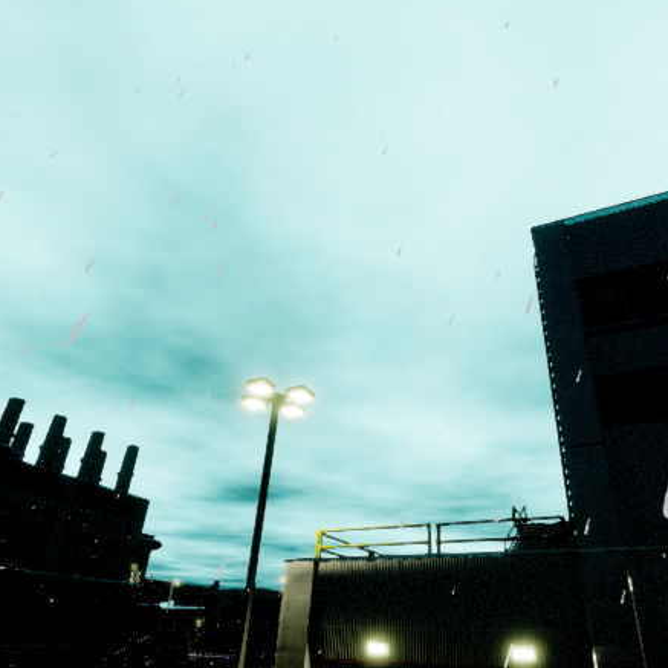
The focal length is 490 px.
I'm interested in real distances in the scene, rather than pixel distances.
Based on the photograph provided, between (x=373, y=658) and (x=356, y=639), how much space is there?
634 mm

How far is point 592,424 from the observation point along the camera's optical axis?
11.6 metres

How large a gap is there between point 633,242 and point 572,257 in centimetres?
172

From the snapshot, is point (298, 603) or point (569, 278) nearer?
point (298, 603)

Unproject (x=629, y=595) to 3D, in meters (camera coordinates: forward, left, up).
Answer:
(9.31, -6.34, -5.63)

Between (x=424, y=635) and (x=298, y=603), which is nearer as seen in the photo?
(x=424, y=635)

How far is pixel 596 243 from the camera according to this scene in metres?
14.5

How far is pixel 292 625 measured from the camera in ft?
41.5

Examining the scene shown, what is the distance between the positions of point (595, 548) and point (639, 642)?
6.52 ft

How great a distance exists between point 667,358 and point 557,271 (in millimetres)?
4101

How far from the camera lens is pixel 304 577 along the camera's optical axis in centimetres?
1322

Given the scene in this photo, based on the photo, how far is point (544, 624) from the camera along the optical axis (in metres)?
9.96

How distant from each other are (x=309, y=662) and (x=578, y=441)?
9.04 meters

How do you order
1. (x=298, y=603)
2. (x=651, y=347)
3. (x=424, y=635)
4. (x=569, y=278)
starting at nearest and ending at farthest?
(x=424, y=635), (x=651, y=347), (x=298, y=603), (x=569, y=278)

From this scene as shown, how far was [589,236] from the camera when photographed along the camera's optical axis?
581 inches

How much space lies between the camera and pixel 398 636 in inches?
448

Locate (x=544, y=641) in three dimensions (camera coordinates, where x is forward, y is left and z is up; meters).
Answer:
(9.79, -4.72, -6.89)

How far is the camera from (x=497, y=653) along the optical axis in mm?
10124

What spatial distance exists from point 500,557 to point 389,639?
11.5 feet

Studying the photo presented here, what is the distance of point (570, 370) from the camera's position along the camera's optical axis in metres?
12.6

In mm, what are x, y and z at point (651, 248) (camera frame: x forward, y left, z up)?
(13523, -9218, 2431)

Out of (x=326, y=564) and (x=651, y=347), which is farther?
(x=326, y=564)

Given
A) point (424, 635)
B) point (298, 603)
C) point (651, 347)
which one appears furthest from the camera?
point (298, 603)
